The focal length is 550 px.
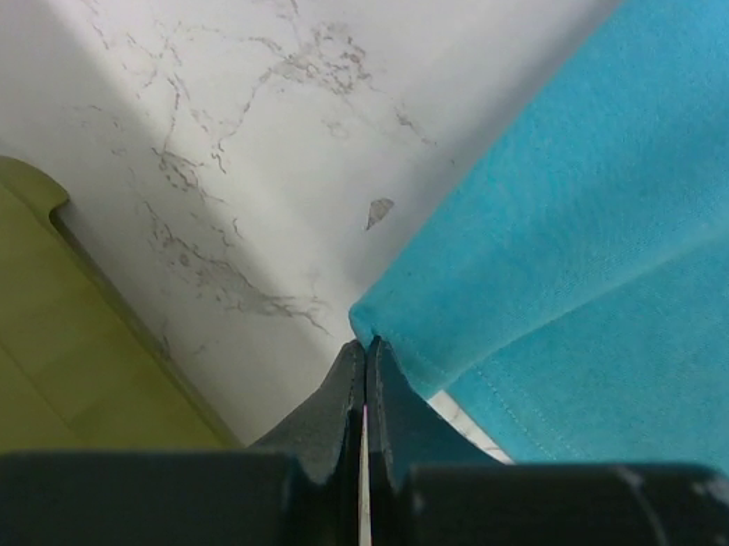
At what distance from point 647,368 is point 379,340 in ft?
0.239

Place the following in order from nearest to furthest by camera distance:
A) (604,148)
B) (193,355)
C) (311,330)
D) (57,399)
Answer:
(604,148) < (57,399) < (311,330) < (193,355)

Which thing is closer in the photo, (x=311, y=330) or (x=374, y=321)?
(x=374, y=321)

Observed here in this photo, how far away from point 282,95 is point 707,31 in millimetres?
107

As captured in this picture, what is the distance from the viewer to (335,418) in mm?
90

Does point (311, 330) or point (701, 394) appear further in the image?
point (311, 330)

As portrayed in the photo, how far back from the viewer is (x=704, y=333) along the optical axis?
136 millimetres

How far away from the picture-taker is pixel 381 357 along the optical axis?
4.97 inches

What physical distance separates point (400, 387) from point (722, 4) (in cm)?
10.3

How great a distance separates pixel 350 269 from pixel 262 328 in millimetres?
43

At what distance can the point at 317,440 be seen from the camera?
80 mm

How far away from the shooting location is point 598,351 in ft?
0.484

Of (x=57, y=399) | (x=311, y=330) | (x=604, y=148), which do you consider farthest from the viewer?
(x=311, y=330)

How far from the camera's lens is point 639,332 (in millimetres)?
142

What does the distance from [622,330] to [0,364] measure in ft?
0.548

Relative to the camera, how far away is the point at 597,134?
0.421 feet

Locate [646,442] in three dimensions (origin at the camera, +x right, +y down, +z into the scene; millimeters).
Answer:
(81, 48, 153)

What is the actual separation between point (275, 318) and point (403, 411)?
10.3cm

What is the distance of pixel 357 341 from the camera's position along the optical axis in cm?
14.5

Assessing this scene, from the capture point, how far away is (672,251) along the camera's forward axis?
0.131 metres

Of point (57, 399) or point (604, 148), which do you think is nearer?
point (604, 148)

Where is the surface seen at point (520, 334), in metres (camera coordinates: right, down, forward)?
(0.044, 0.017, 0.152)

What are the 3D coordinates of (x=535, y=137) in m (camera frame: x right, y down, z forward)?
(0.042, -0.033, 0.133)
